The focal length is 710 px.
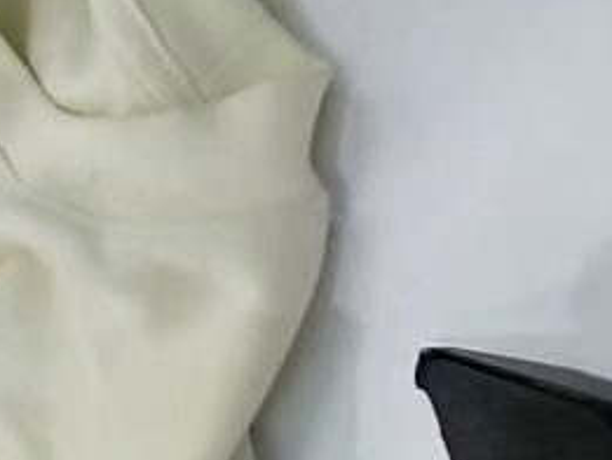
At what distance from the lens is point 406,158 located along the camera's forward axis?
4.95 inches

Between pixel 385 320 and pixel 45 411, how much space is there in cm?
7.0

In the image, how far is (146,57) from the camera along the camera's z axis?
0.14 meters

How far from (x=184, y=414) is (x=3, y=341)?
0.160 feet

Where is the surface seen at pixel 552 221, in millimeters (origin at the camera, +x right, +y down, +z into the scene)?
(33, 0, 111)

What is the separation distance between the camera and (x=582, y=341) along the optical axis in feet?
0.34

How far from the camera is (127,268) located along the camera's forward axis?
5.29 inches

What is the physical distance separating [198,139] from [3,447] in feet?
0.25

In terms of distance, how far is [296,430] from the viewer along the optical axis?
0.400 feet

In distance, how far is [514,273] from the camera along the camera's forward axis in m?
0.11

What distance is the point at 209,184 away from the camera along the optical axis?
0.431 feet

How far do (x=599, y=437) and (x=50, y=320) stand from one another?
10.4 cm

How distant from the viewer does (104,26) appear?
0.496ft

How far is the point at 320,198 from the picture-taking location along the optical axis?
0.415 ft

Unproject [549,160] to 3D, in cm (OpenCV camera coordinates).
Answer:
(3.3, -0.9, 11.4)

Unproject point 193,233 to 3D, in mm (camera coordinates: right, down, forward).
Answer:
(-20, 0, 130)

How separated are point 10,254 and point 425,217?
0.09 m

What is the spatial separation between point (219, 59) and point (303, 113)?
0.073 ft
